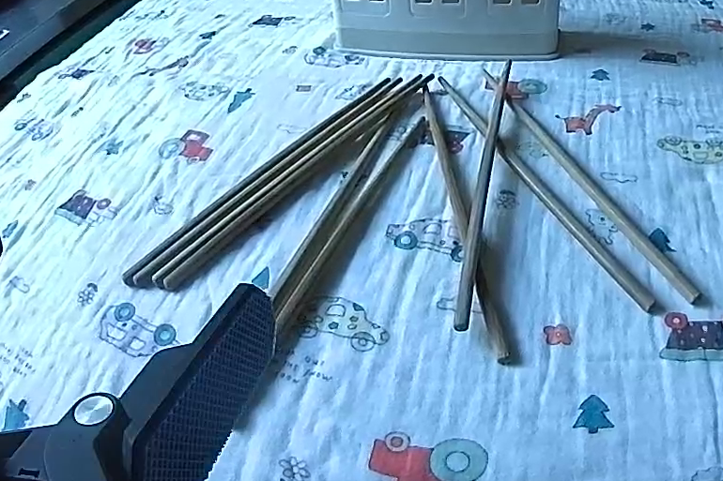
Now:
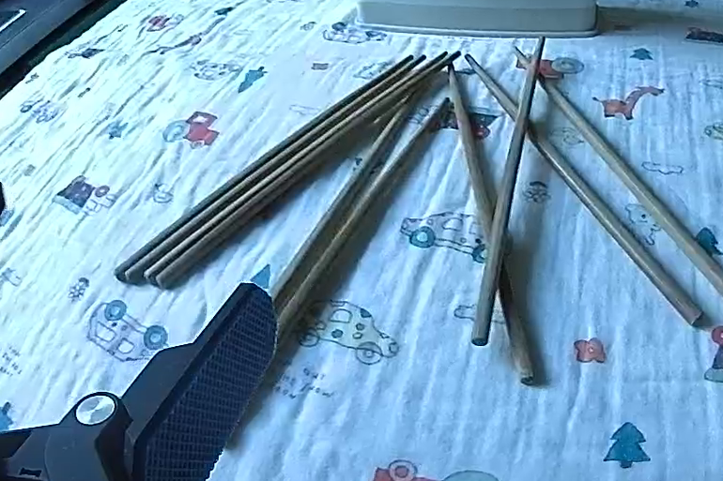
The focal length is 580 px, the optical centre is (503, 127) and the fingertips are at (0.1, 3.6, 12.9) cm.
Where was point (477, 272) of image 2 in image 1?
[456, 270]
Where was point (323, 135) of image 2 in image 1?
[311, 151]
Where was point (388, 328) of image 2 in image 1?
[378, 320]
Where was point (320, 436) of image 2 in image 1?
[322, 415]
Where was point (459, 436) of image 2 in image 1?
[445, 410]
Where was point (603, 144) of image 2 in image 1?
[565, 157]
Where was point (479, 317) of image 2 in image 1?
[459, 308]
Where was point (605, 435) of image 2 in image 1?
[573, 406]
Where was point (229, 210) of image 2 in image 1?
[227, 220]
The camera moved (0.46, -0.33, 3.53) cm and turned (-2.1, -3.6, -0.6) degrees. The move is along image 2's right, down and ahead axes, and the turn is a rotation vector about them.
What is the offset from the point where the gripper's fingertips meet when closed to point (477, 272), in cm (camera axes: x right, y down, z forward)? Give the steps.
Same point in image 1: (456, 270)
Lens distortion: small
Corrected for the turn = (456, 270) rotated by (2.1, 3.6, 0.6) degrees = (491, 247)
Shift in y = 247 − 272 = -25 px
Pixels from centre = 247 − 127 = 120 px
Depth = (focal length × move down − pixels from centre × move ahead) / shift = (580 × (-0.33) − 120 × 3.53) / (-25) = (-191.4 − 423.6) / (-25) = -615 / (-25) = 24.6 cm
Right of the camera ≈ -1.1 cm
Down from the camera ≈ 6.3 cm
Offset = (right, down, depth) − fingertips = (-1.1, 6.3, 24.6) − (0.1, 3.6, 12.9) = (-1.2, 2.7, 11.7) cm
If I closed now, would that point be between the fingertips? no
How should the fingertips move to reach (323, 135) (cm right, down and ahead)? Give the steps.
Same point in image 1: (311, 151)
Lens distortion: too large to triangulate
Estimated depth ≈ 32.0 cm
Right of the camera ≈ -10.3 cm
Down from the camera ≈ 0.5 cm
Offset = (right, down, depth) − fingertips = (-10.3, 0.5, 32.0) − (0.1, 3.6, 12.9) = (-10.4, -3.1, 19.1) cm
If I closed now, would that point be between the fingertips? no
